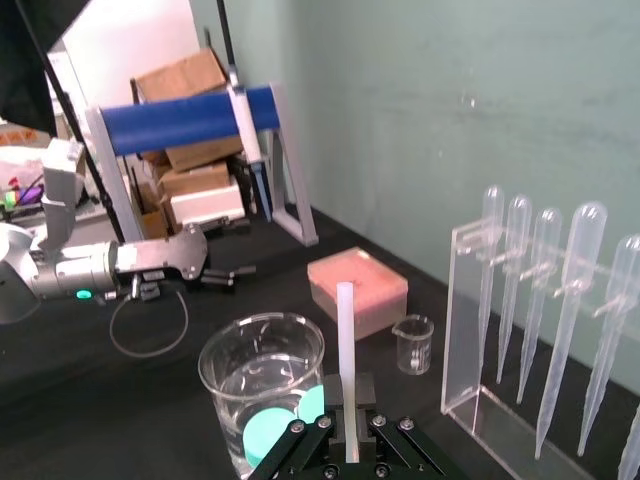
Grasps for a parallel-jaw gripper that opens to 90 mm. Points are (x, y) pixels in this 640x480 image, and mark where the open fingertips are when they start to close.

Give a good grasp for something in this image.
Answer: [[383, 347], [442, 350]]

